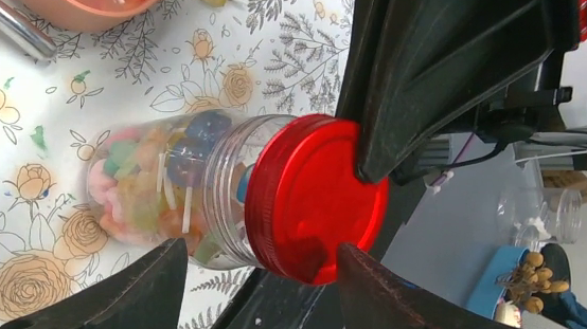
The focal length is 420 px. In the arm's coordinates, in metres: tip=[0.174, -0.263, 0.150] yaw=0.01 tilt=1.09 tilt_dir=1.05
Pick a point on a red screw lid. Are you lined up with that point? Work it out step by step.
Red screw lid: pixel (308, 205)
Spot straight below the gripper: (260, 249)
Gap right in the picture ≈ 0.008 m
Gap up in the picture ≈ 0.016 m
Picture right, in the arm's axes = (cos(yaw), sin(yaw)) = (cos(0.01), sin(0.01)) = (1.000, 0.010)
Picture up, in the arm's axes = (-sin(yaw), cos(yaw)) = (-0.010, 1.000)
Move = gap right × picture right + gap up × picture up = 0.008 × (1.000, 0.010) + 0.016 × (-0.010, 1.000) = (0.008, 0.016) m
Goal = tip + move = (0.174, -0.263) + (0.008, 0.016) = (0.182, -0.247) m
Length of the move = √(0.008² + 0.016²) = 0.018 m
Lined up (within 0.02 m)? 0.018 < 0.02, so yes
